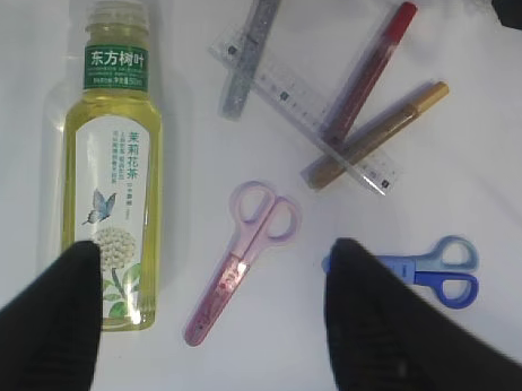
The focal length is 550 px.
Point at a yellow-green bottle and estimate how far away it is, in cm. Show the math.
Position in the image: (112, 128)
Edges: (66, 162), (161, 164)
Size in the image = √((161 − 66)² + (164 − 162)²) = 95 px
Actual size ≈ 5.7 cm
Depth = focal length × actual size / size in the image = 550 × 5.7 / 95 = 33.0 cm
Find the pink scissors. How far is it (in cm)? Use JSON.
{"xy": [253, 237], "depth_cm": 40.4}
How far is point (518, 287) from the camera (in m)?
0.440
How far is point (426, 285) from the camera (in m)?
0.423
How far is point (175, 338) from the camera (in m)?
0.394
